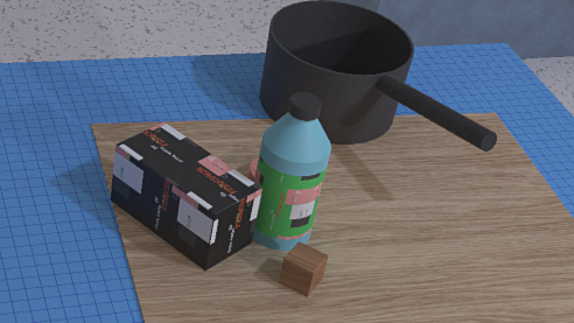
<question>i need the depth for the pot at column 351, row 53
Reply in plain English.</question>
<answer>Looking through the camera, the pot at column 351, row 53 is about 141.5 cm away.</answer>
<question>What's the depth of the box at column 184, row 195 in this frame? Reply in plain English.</question>
<answer>From where the picture was taken, the box at column 184, row 195 is about 106.7 cm away.</answer>
<question>How distant is the point at column 148, row 203 from the block at column 302, row 268? Reply in plain English.</question>
<answer>The distance from the block at column 302, row 268 to the point at column 148, row 203 is 16.8 cm.</answer>
<question>How do the point at column 393, row 92 and the bottle at column 291, row 174 compare, which is closer to the camera? Reply in plain English.</question>
<answer>The point at column 393, row 92 and the bottle at column 291, row 174 differ in depth, and the closer of them is the bottle at column 291, row 174.</answer>
<question>Of the point at column 260, row 96 and the point at column 148, row 225, which lies nearer to the camera? Reply in plain English.</question>
<answer>For the point at column 260, row 96 versus the point at column 148, row 225, closer to the camera is the point at column 148, row 225.</answer>
